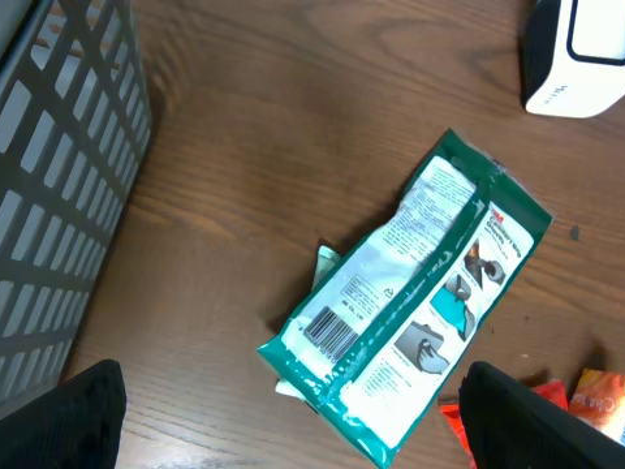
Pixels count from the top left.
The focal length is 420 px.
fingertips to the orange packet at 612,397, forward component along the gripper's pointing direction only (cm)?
18.5 centimetres
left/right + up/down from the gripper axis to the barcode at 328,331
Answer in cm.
3.1 centimetres right, 14.6 centimetres down
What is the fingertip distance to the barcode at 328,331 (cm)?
24.9 centimetres
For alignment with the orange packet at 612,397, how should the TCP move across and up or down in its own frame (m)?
0.271 metres right, 0.204 metres down
